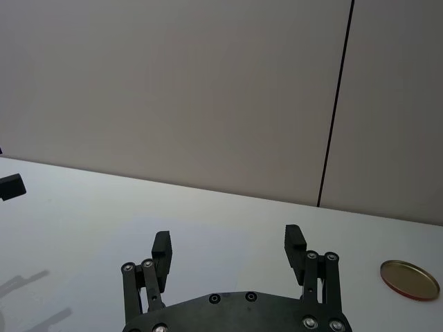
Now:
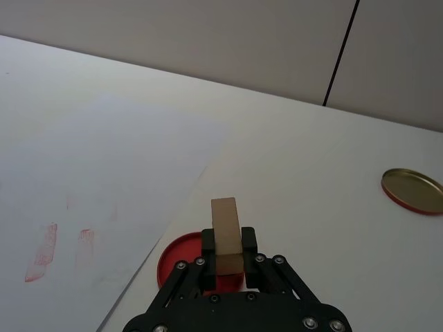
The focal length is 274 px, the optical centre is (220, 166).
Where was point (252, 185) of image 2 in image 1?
[278, 286]
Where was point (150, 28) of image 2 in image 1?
[170, 151]
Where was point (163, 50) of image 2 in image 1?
[180, 167]
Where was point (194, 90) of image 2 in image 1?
[210, 200]
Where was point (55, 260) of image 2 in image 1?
out of view
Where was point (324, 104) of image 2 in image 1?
[318, 205]
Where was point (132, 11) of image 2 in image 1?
[155, 140]
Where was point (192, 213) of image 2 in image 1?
hidden
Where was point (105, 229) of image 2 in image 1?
out of view
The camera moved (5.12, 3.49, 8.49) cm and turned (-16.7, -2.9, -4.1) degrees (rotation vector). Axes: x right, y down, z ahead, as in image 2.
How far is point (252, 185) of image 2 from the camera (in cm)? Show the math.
In image 1: (278, 286)
Lens distortion: small
With the camera's turn undone = (278, 286) rotated by (16.7, 2.9, 4.1) degrees = (282, 204)
Disparity in x = 282 - 252 = 30 px
Pixels from centre = 282 - 220 = 62 px
Depth = (focal length * move right - pixels from centre * move ahead) / disparity = (274 * 5.12 - 62 * 8.49) / 30 = (1402.88 - 526.38) / 30 = 876.5 / 30 = 29.2 cm
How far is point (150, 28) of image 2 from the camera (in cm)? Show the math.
In image 1: (170, 151)
Lens distortion: small
With the camera's turn undone = (170, 151) rotated by (16.7, 2.9, 4.1) degrees = (186, 64)
Disparity in x = 186 - 150 = 36 px
Pixels from centre = 186 - 220 = -34 px
Depth = (focal length * move right - pixels from centre * move ahead) / disparity = (274 * 5.12 - (-34) * 8.49) / 36 = (1402.88 - (-288.66)) / 36 = 1691.54 / 36 = 47.0 cm
